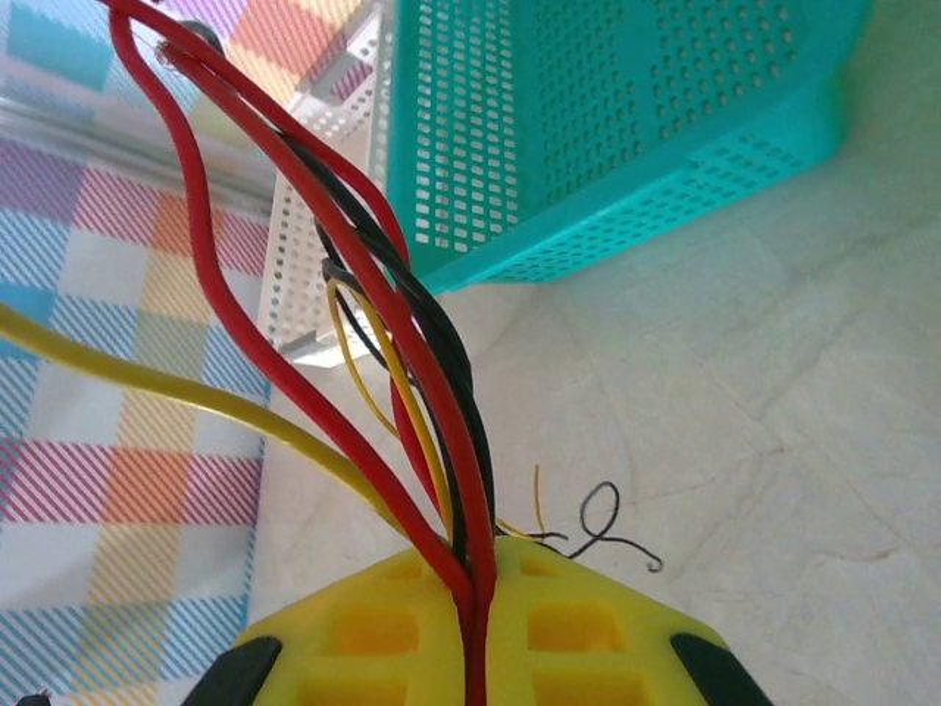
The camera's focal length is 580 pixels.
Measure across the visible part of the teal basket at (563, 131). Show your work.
Actual size ≈ 25.1 cm
Opposite edges: (388, 145), (838, 145)
Size in pixels = 838 - 388 = 450 px
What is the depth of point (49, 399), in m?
0.647
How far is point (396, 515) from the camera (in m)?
0.075
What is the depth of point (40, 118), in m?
0.684
